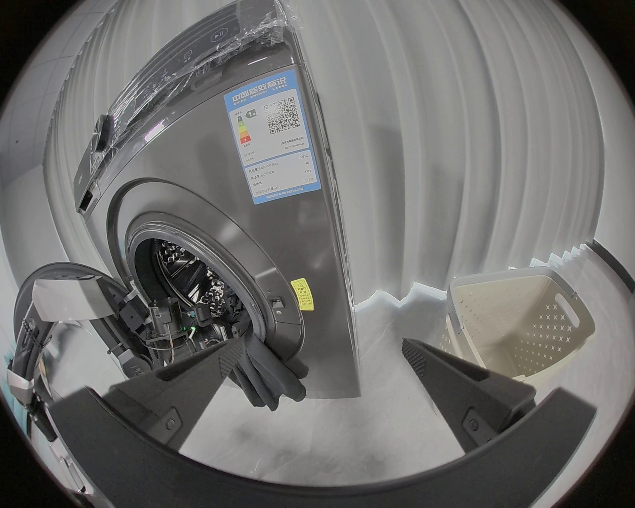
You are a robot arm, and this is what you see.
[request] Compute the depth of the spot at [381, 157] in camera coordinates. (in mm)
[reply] 490 millimetres.
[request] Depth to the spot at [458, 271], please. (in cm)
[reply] 63.9 centimetres.
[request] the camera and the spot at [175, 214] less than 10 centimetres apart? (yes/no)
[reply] No.
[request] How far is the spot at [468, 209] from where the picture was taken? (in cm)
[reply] 50.5 centimetres.
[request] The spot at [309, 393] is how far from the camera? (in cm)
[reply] 42.9 centimetres.
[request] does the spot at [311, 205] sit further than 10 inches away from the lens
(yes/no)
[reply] No.
